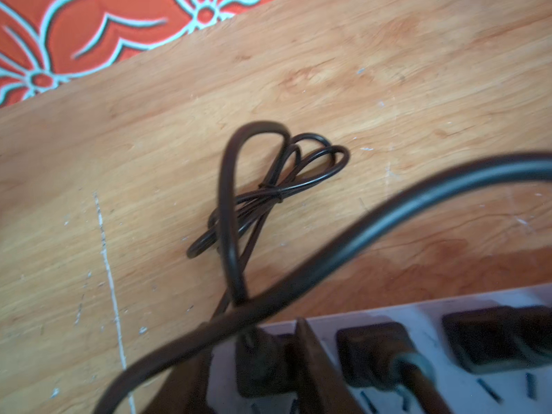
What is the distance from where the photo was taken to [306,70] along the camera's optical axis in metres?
0.21

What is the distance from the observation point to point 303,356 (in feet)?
0.26

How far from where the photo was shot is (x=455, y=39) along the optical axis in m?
0.21

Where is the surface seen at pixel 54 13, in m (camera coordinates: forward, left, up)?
(0.243, 0.263, 0.214)

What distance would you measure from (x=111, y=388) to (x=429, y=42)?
300mm

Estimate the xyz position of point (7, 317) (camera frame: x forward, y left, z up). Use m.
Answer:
(0.127, 0.165, -0.064)

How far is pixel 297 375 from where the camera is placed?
0.273 ft

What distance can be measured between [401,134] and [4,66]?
446mm

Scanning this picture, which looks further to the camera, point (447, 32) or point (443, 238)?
point (447, 32)

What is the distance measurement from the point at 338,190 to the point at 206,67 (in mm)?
179

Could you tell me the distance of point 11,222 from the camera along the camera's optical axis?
157 mm

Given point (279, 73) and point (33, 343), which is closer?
point (33, 343)

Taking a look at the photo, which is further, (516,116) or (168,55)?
(168,55)

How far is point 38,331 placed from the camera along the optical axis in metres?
0.12

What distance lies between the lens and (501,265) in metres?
0.13

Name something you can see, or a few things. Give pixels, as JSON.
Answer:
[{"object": "black plug", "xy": [262, 362]}, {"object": "flat white power strip", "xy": [466, 391]}]

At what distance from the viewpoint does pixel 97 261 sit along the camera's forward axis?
0.459ft

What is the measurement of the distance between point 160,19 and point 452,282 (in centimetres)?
37.8
